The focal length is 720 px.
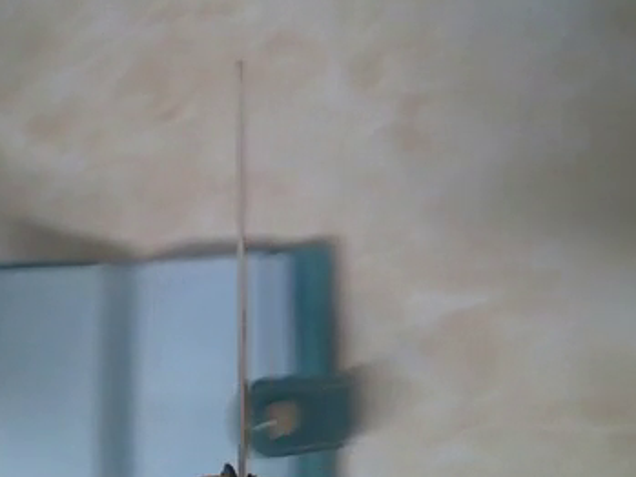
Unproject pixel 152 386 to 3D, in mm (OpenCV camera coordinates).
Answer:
(-61, 54, 257)

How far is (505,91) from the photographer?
0.734ft

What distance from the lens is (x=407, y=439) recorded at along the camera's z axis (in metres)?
0.22

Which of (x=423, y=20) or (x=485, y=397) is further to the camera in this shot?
(x=423, y=20)

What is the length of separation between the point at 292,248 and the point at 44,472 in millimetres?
123

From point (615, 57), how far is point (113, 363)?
0.19 meters

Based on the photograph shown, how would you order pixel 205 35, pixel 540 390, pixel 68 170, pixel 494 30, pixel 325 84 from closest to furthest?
pixel 540 390 → pixel 494 30 → pixel 325 84 → pixel 205 35 → pixel 68 170

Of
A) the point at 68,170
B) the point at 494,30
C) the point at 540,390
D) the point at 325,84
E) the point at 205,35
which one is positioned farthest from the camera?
the point at 68,170

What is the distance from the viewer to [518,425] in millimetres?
208

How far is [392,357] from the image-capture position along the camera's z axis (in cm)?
22.7

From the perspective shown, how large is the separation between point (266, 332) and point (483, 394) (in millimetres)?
72

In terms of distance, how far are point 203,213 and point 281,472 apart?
0.10 metres

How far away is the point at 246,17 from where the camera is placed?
0.27 metres

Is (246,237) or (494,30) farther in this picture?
(246,237)

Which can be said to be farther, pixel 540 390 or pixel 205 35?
pixel 205 35

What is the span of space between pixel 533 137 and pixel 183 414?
148 mm

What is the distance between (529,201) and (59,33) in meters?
0.22

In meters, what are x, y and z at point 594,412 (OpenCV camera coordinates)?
(0.074, 0.047, 0.200)

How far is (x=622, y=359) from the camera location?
0.20 metres

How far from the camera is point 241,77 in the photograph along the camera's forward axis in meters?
0.27

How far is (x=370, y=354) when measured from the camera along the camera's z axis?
230 mm

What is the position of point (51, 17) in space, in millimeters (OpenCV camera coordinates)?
(-123, -103, 321)

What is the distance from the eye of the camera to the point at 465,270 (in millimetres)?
221
